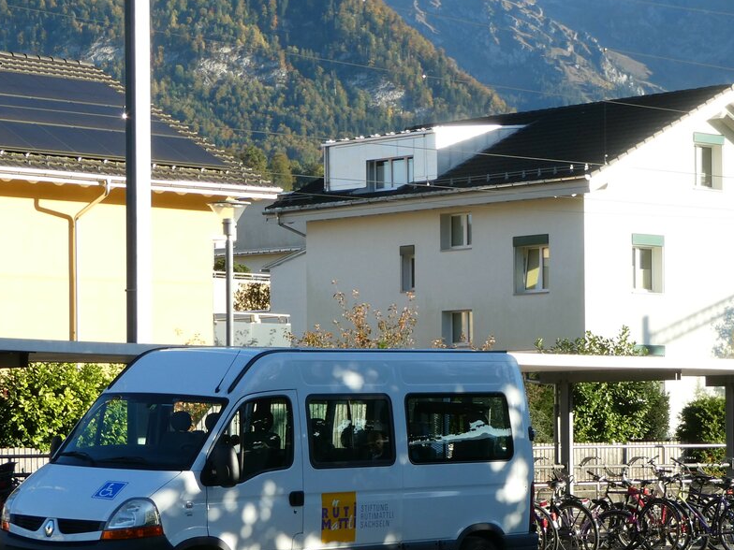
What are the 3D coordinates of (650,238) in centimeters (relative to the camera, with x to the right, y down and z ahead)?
(756, -98, 4523)

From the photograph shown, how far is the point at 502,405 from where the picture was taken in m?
16.2

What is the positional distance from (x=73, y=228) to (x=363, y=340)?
10492mm

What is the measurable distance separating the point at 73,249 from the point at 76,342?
48.9ft

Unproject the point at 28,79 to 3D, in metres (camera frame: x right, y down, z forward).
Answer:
(-6.98, -4.03, 34.58)

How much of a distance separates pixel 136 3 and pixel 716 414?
21.6m

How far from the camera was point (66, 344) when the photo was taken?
16.6m

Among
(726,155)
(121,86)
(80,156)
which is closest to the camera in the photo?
(80,156)

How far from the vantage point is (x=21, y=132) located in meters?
30.7

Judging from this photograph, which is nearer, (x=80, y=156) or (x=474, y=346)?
(x=80, y=156)

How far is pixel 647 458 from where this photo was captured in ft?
89.1

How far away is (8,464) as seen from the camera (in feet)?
58.2

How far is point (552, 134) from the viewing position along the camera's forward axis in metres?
49.3

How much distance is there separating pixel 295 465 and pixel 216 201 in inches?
730

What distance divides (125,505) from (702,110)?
35.7m

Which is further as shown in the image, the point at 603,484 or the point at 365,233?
the point at 365,233

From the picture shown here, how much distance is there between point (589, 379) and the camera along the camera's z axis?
74.1 feet

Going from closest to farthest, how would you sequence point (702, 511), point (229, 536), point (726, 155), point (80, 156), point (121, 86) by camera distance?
point (229, 536) → point (702, 511) → point (80, 156) → point (121, 86) → point (726, 155)

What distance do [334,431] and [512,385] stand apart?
7.73ft

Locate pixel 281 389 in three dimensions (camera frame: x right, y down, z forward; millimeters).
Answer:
(-733, 982, 14365)

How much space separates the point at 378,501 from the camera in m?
14.9

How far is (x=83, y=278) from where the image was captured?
31573 millimetres
